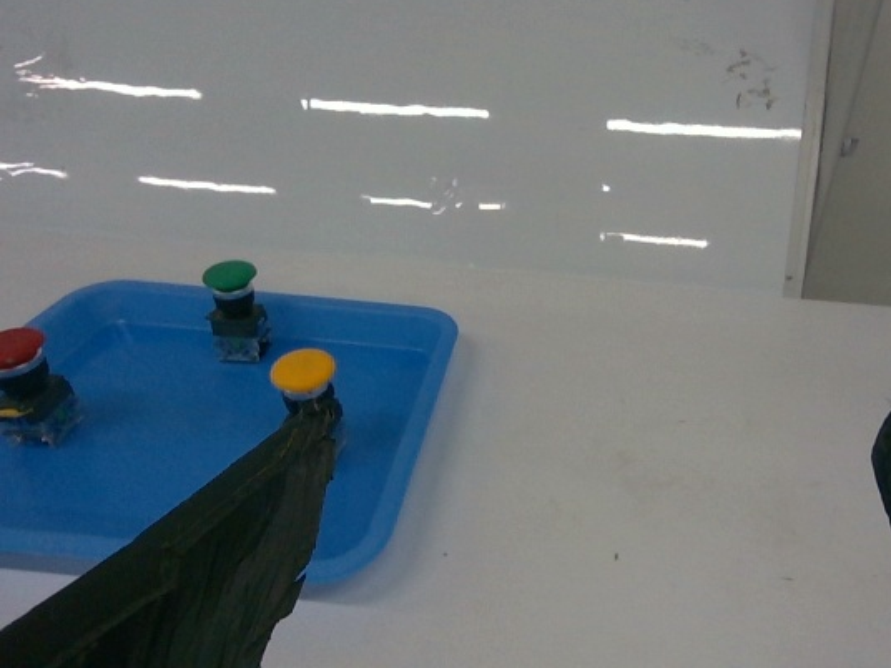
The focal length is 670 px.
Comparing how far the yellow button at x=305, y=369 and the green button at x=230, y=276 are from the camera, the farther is the green button.
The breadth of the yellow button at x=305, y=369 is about 1.5 inches.
